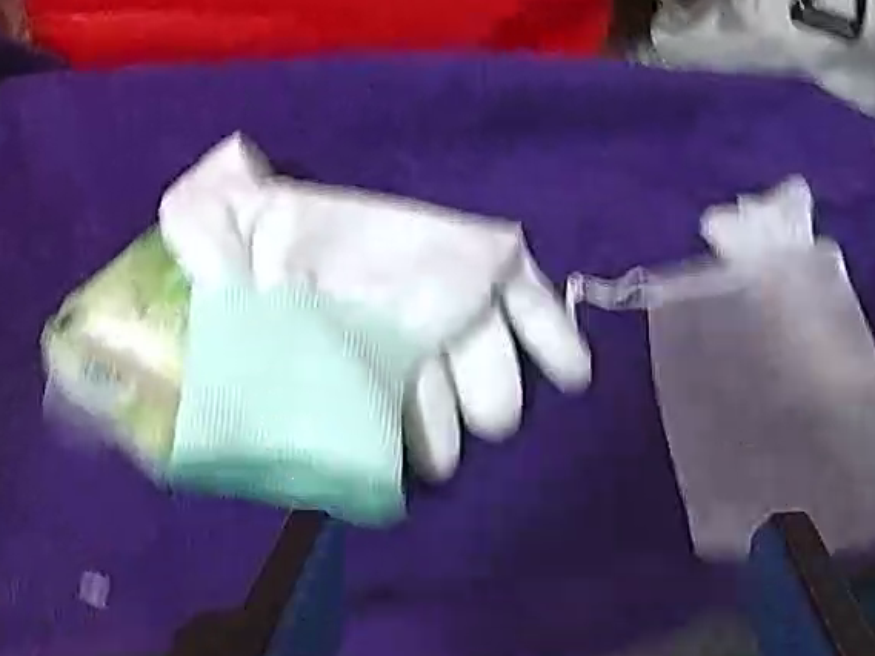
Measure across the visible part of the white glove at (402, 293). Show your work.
Real size ≈ 12.5 cm
Edge pixels: (221, 143), (524, 395)
Size in pixels = √((524 − 221)² + (395 − 143)²) = 394 px
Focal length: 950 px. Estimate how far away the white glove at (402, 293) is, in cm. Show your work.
Distance = focal length × real size ÷ size in pixels = 950 × 12.5 ÷ 394 = 30.1 cm
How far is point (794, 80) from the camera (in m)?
0.382
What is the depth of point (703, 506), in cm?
28.6
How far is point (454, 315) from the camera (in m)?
0.283
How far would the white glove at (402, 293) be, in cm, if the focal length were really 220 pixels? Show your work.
Distance = focal length × real size ÷ size in pixels = 220 × 12.5 ÷ 394 = 7.0 cm
